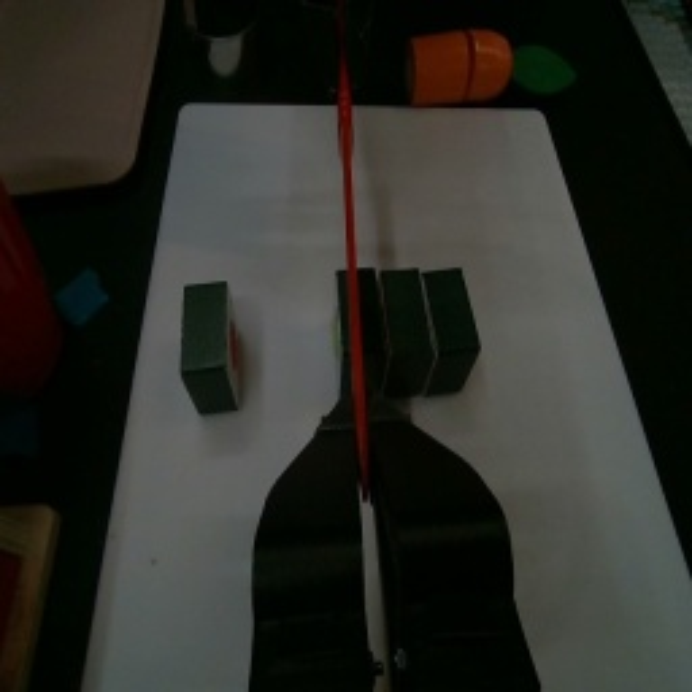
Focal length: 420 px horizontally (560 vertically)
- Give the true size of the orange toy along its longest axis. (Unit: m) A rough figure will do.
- 0.08 metres
